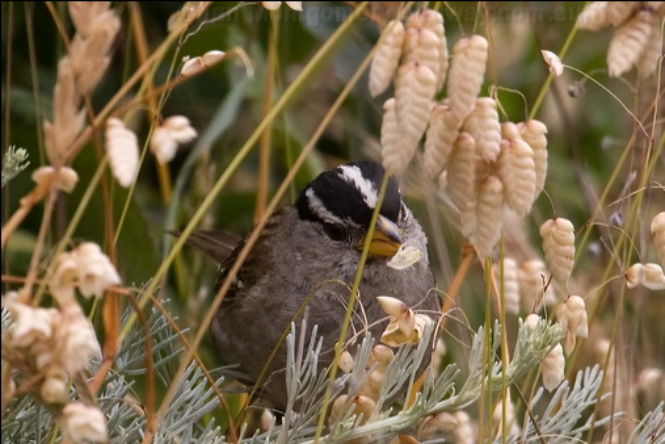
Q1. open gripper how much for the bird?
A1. 70 mm.

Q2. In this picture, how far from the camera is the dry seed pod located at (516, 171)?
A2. 394 mm.

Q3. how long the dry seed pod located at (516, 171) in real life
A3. 21 mm.

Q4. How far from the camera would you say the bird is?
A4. 581 mm.

